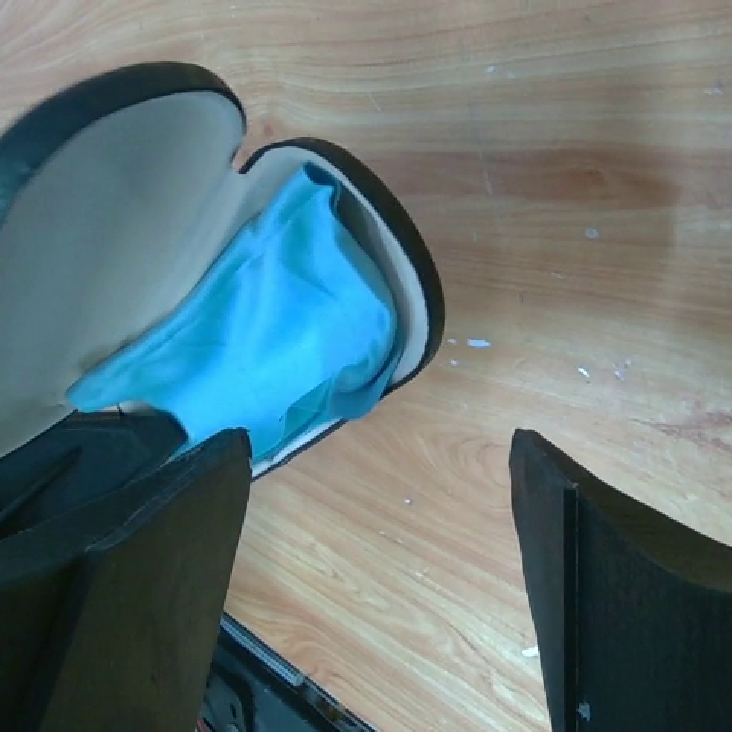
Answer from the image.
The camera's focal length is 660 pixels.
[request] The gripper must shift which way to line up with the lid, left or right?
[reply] Left.
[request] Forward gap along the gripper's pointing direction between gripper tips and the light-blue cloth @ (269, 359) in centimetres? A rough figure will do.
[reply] Roughly 3 cm.
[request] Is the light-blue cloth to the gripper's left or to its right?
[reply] Left.
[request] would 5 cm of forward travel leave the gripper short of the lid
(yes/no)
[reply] No.
